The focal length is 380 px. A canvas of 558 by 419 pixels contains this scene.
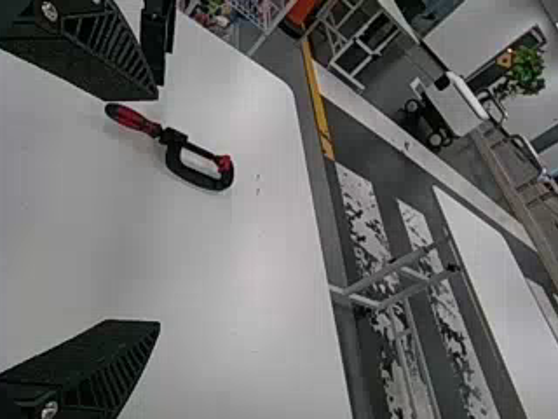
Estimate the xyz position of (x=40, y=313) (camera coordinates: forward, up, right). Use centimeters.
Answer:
(35.9, -9.6, -21.9)

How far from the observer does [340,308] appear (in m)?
1.83

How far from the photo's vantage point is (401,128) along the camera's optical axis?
4180mm

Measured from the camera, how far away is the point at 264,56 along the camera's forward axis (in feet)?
9.34

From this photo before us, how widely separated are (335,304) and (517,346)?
85.8 cm

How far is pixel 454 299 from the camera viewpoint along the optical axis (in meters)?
2.70

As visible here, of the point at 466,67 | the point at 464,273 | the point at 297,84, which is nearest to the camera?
the point at 464,273

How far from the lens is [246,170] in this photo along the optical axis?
2.240 feet

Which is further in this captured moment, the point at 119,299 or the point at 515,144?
the point at 515,144

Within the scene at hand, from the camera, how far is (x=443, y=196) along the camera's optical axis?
54.65 inches

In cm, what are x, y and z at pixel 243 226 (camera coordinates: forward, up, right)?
(59.8, -2.6, -5.5)

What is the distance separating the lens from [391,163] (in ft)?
11.01

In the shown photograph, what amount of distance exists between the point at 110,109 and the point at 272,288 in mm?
335

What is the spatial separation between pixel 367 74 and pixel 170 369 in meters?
4.54

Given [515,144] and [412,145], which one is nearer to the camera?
[412,145]

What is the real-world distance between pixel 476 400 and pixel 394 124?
2800 millimetres

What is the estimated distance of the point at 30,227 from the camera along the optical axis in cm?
39.5

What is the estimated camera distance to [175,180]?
55.9 centimetres

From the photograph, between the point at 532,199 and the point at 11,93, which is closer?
the point at 11,93

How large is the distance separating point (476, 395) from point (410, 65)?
19.707 ft

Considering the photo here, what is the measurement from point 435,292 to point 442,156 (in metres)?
2.68

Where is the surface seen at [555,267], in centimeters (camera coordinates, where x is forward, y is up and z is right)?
(527.9, -85.3, 403.2)

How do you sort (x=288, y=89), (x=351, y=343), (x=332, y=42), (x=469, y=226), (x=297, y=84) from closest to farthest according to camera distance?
(x=288, y=89)
(x=469, y=226)
(x=351, y=343)
(x=297, y=84)
(x=332, y=42)
